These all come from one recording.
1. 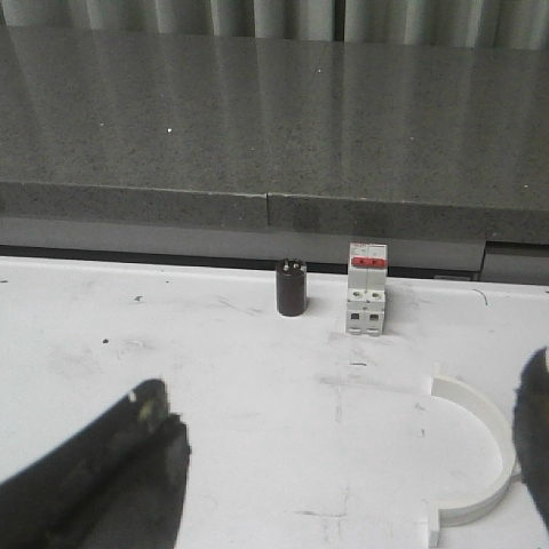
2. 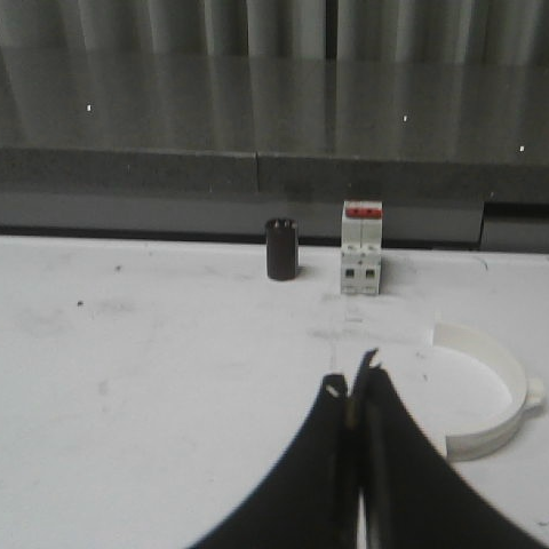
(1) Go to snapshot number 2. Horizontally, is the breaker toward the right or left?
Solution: right
